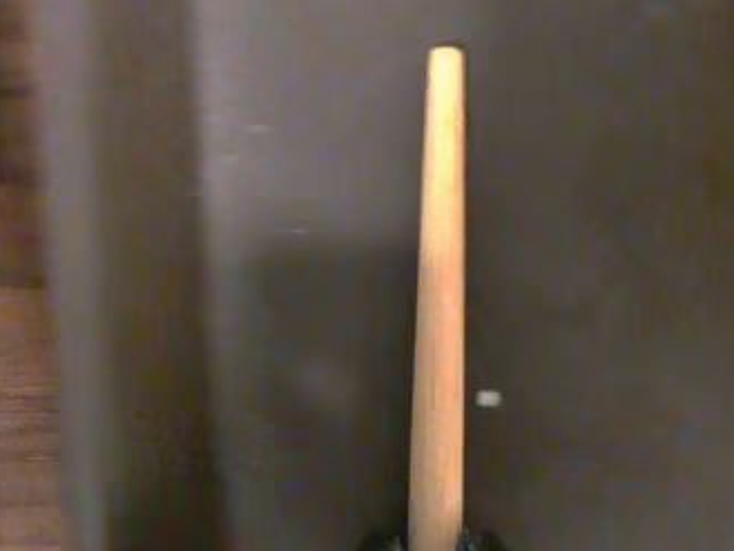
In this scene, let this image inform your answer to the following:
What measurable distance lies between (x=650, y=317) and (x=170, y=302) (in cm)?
6.5

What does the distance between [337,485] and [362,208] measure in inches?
1.48

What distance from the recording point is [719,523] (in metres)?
0.091

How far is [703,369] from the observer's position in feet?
0.303

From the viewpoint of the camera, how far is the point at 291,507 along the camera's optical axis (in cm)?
9.8

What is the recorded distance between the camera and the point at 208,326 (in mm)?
100

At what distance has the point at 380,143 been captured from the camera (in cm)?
9.9

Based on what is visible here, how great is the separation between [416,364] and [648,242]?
35 mm

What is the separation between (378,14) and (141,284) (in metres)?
0.049

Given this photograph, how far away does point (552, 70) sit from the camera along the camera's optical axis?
9.6 cm

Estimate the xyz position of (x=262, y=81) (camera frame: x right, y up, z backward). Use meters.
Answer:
(-0.014, 0.026, -0.101)

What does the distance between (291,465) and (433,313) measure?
1.12 inches

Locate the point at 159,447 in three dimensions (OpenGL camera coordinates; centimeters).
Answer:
(-2.8, -2.4, -10.0)

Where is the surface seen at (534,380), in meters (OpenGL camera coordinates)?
(0.022, -0.014, -0.095)

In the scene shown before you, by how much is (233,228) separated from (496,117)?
3.9cm

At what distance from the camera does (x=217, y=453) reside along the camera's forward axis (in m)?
0.099

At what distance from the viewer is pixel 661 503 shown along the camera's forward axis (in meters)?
0.092

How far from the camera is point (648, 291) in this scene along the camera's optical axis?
0.307 ft
